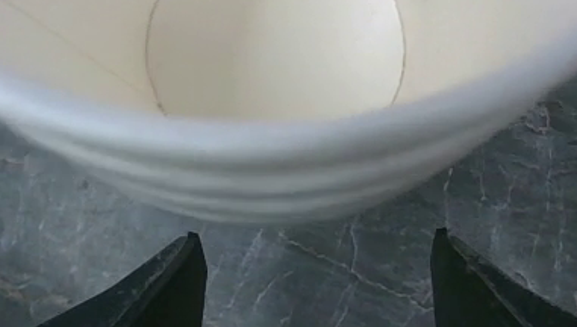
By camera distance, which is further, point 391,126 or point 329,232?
point 329,232

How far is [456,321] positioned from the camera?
0.12 meters

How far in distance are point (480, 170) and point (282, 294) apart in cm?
7.5

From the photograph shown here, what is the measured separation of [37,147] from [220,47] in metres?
0.07

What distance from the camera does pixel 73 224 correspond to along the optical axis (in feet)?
0.68

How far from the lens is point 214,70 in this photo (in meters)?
0.18

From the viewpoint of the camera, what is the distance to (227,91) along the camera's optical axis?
0.594 ft

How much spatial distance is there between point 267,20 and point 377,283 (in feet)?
0.28

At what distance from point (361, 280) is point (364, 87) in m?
0.06

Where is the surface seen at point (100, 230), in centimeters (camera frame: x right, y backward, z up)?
(-5.8, -20.7, -2.1)

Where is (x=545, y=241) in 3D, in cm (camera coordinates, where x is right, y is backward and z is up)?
(8.3, -20.5, -2.5)

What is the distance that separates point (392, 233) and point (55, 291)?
106mm

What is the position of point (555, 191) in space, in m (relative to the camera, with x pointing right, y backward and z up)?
(0.086, -0.207, -0.009)

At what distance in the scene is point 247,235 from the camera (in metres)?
0.20

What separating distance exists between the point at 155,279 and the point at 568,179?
0.15 meters

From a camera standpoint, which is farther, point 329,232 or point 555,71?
point 329,232

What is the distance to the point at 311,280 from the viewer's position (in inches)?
8.03

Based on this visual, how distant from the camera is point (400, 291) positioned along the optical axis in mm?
203

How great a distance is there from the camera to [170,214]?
0.675 ft

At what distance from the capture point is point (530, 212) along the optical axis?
206 millimetres
